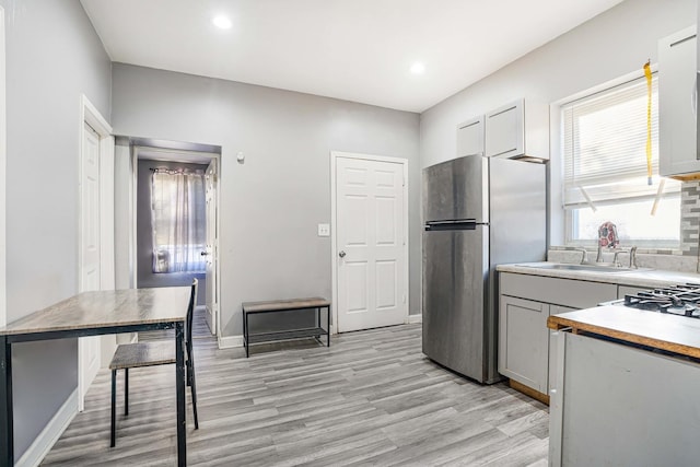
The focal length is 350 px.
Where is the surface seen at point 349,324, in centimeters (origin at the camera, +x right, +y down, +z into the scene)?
(-1, 107, 413)

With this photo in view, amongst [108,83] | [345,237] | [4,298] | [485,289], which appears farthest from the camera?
[345,237]

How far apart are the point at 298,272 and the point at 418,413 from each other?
206 cm

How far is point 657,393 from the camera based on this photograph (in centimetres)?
91

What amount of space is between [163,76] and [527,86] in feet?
11.1

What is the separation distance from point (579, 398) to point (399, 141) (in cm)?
376

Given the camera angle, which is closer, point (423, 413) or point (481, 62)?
point (423, 413)

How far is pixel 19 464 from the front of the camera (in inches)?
62.2

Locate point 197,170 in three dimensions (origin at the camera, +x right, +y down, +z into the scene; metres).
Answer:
(-2.29, -0.95, 5.27)

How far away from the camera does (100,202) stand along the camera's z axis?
9.98 ft

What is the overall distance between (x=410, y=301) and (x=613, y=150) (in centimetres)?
267

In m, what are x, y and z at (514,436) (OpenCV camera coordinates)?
(0.92, 1.14, 1.97)

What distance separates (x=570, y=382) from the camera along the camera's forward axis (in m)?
1.12

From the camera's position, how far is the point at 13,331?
1.38 meters

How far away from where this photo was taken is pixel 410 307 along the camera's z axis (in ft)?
14.8

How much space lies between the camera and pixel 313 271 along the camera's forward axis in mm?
3957

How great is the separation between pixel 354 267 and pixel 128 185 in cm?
246

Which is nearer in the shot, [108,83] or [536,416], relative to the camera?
[536,416]

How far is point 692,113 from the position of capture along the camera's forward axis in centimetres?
175

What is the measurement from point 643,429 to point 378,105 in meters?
3.98

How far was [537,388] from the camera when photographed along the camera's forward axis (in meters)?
2.33

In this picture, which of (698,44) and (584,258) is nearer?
(698,44)

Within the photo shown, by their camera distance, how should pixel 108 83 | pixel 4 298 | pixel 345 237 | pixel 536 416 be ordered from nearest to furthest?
pixel 4 298 < pixel 536 416 < pixel 108 83 < pixel 345 237
